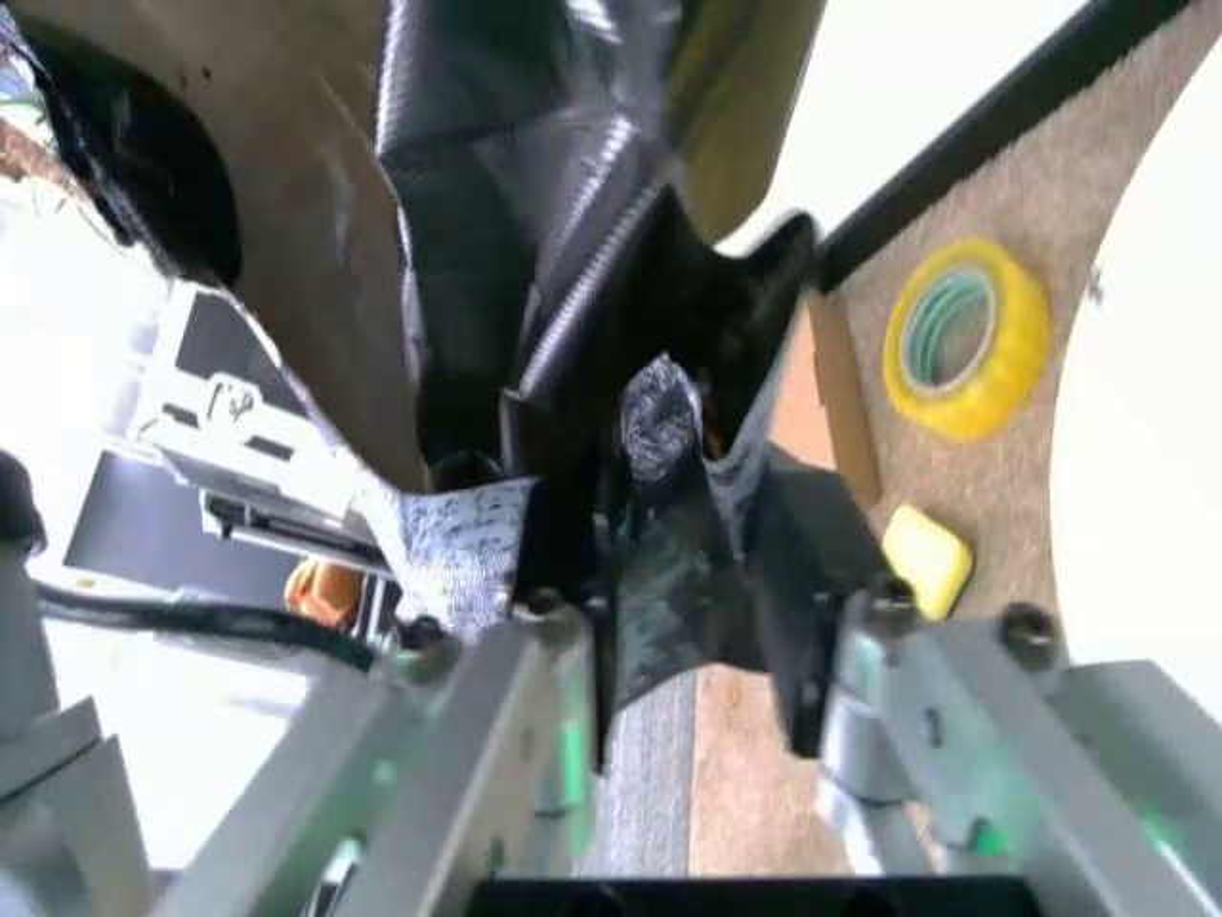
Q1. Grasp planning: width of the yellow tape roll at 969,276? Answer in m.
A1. 0.122

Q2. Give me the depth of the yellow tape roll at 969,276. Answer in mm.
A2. 498

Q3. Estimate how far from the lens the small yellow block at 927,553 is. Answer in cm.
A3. 48.7

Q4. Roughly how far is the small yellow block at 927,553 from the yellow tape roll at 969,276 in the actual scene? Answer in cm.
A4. 17.1

